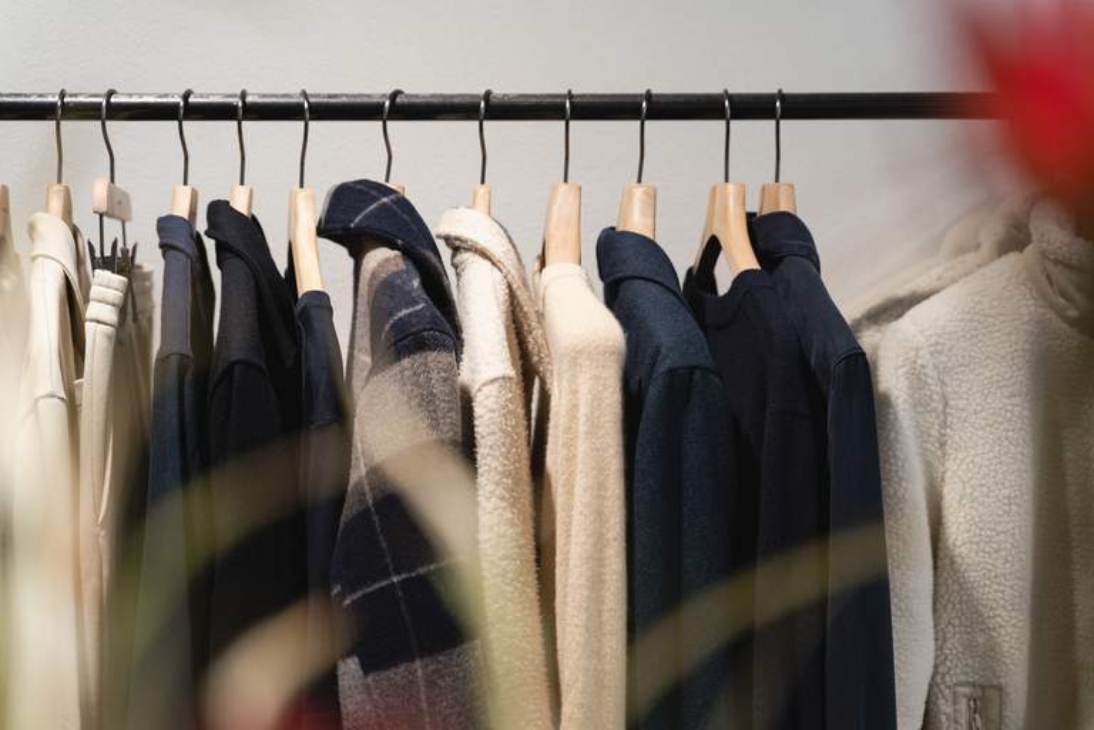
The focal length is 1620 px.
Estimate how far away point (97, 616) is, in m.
1.441
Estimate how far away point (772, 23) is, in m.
2.027
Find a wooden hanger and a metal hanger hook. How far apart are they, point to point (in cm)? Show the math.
Wooden hanger: at (304, 224), depth ≈ 155.1 cm
Metal hanger hook: at (305, 131), depth ≈ 157.7 cm
Offset in the image plane ≈ 9.2 cm
Depth offset = 157.7 − 155.1 = 2.6 cm
Distance = √(offset in the image plane² + depth offset²) = √(9.2² + 2.6²) = 9.6 cm
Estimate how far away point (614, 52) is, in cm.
202.2
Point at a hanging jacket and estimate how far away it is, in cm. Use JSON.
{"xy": [252, 439], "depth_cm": 138.3}
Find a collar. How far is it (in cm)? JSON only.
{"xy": [510, 270], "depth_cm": 146.7}
